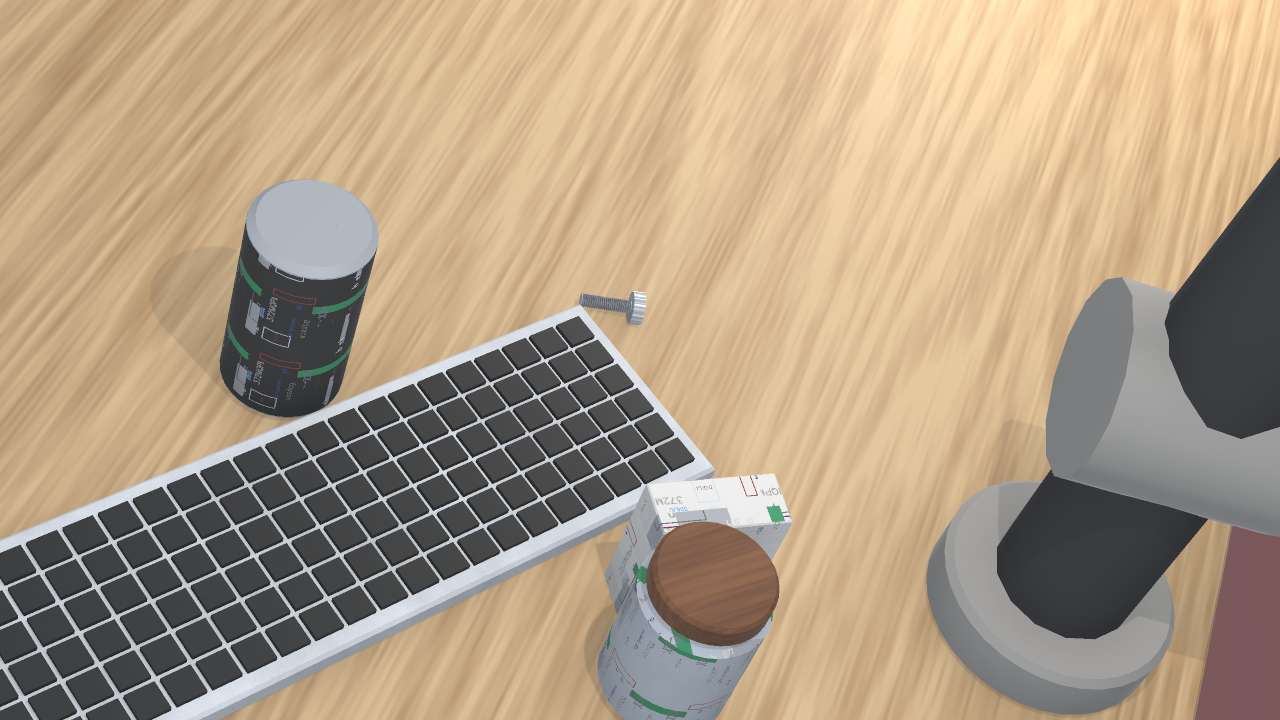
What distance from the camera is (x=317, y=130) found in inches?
49.38

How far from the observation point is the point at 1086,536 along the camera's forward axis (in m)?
1.064

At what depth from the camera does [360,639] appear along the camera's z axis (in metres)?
1.028

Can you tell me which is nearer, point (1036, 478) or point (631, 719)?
point (631, 719)

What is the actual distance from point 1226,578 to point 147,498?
5.571 ft

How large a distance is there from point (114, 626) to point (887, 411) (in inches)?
18.61

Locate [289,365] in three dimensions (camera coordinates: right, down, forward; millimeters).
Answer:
(-180, 3, 1076)

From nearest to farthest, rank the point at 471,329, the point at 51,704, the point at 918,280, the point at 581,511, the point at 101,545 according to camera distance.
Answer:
the point at 51,704 < the point at 101,545 < the point at 581,511 < the point at 471,329 < the point at 918,280

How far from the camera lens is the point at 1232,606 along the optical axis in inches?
95.47

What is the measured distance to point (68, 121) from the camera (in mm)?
1206

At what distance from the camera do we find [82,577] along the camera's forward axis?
100.3 centimetres

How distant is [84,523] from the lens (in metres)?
1.022

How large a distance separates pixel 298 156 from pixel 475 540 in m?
0.290

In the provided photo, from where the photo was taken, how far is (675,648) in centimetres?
99.2

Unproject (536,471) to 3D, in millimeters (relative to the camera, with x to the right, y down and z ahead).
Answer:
(-55, 59, 1116)

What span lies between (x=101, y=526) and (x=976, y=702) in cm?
46.4

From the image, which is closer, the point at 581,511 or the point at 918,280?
the point at 581,511
